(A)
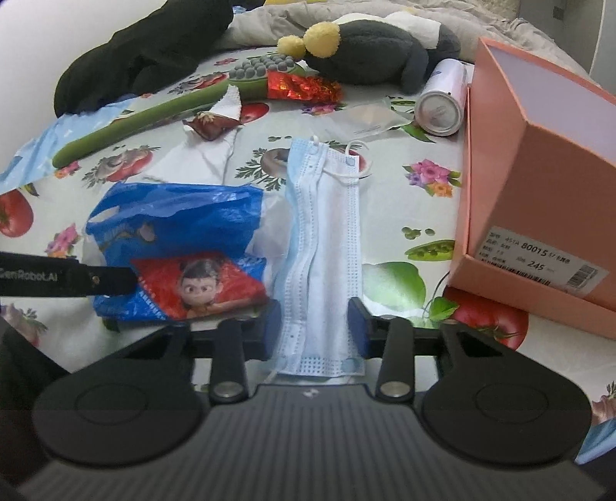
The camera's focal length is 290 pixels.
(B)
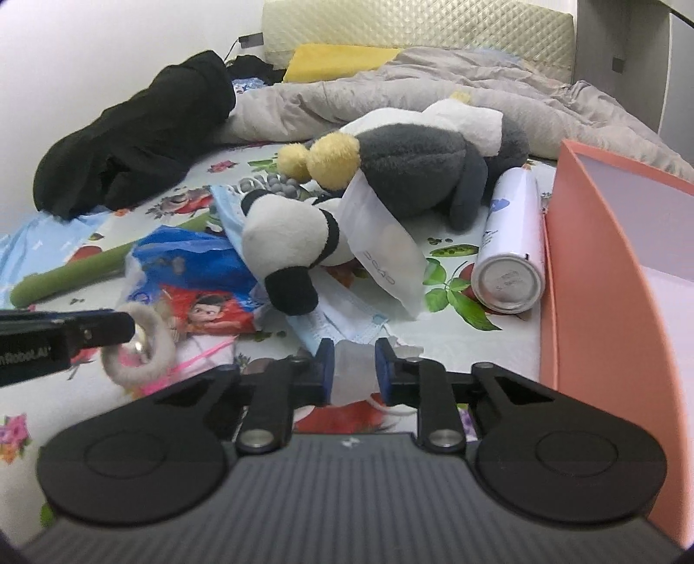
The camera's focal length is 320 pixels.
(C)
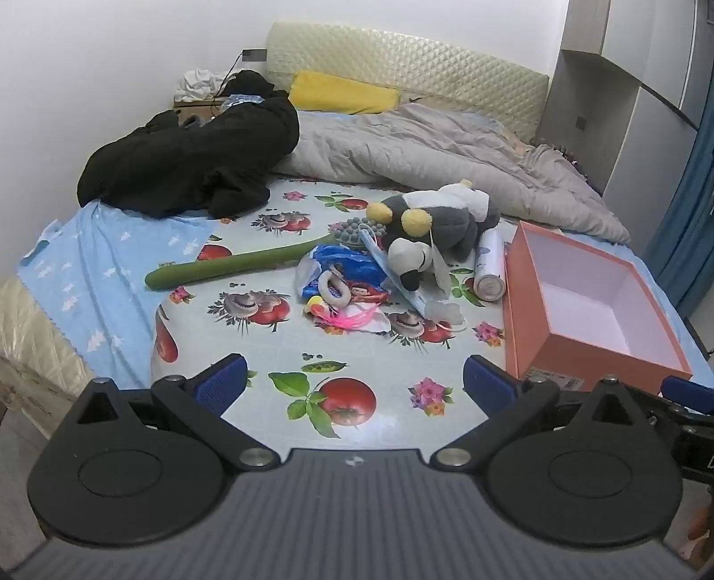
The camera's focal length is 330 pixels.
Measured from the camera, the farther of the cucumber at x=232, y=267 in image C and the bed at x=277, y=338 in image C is the cucumber.
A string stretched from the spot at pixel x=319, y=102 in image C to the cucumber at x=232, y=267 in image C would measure 148.2 centimetres.
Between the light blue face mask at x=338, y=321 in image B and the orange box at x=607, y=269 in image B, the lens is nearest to the orange box.
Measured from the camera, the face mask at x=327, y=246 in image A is 17.0 centimetres away.
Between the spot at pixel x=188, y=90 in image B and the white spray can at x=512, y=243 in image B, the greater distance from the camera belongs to the spot at pixel x=188, y=90 in image B.
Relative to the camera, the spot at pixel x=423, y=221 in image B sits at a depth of 34.6 centimetres.
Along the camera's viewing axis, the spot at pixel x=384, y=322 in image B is 24.0 centimetres out.
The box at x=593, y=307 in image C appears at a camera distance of 60.3 centimetres.
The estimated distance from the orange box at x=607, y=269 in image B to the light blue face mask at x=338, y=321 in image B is 18.3 centimetres.
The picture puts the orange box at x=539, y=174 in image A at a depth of 9.5 centimetres.
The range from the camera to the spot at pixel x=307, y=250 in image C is 59.0 centimetres.
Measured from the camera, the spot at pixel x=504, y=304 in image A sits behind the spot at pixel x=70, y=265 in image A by 4.9 centimetres.
